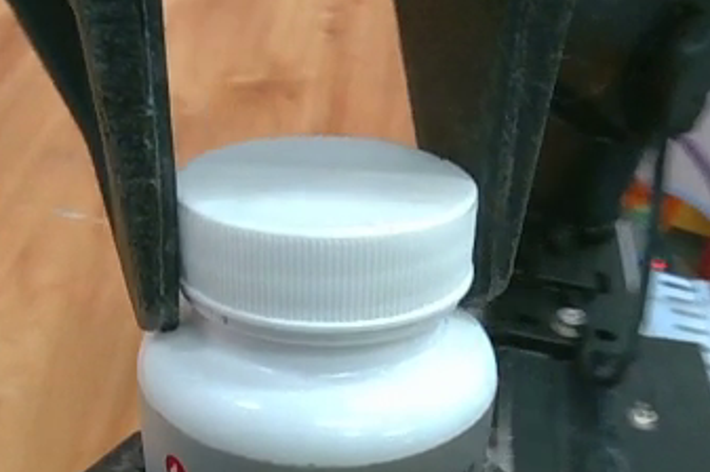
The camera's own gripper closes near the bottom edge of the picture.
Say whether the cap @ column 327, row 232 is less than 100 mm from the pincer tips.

yes

